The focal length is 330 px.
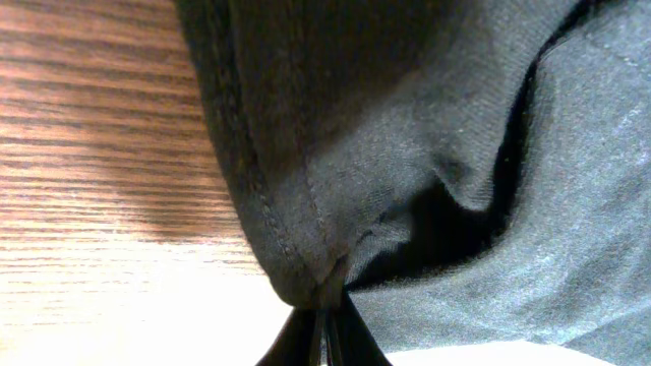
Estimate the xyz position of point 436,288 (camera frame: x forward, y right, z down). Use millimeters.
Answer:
(100, 33, 31)

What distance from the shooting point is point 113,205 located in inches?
2.71

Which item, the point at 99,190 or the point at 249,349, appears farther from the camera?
the point at 249,349

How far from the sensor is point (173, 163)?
0.07 metres

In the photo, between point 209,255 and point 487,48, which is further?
point 209,255

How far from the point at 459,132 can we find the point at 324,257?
44mm

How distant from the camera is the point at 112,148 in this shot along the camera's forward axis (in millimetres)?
61

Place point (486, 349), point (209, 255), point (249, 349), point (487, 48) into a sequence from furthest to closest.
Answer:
1. point (486, 349)
2. point (249, 349)
3. point (209, 255)
4. point (487, 48)

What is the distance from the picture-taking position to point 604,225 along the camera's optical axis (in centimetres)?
9.8

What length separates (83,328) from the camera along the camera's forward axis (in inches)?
3.62

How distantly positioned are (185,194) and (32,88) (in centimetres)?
3.0

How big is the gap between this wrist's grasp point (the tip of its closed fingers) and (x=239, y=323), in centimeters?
2.8

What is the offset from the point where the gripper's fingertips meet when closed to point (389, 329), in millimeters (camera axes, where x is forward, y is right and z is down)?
(21, 23, 18)

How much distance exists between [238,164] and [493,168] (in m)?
0.06

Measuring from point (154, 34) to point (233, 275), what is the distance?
0.195ft

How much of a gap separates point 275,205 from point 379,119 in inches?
1.17

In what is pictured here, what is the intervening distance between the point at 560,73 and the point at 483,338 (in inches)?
4.18

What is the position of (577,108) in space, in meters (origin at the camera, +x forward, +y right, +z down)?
(0.071, 0.054, -0.017)

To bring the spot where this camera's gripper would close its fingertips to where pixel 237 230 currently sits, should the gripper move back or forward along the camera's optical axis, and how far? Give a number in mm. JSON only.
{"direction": "back", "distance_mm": 18}

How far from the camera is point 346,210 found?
8.1 cm

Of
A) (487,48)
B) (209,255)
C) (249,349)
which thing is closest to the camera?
(487,48)

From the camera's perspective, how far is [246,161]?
6.8 centimetres

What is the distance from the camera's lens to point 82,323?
0.296 feet

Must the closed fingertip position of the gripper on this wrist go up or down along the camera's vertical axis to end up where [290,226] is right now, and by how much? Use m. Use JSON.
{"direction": "up", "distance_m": 0.024}

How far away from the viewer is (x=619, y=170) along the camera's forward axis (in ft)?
0.28

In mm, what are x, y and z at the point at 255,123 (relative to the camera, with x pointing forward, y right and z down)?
(64, -14, -12)

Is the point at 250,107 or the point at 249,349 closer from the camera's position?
the point at 250,107
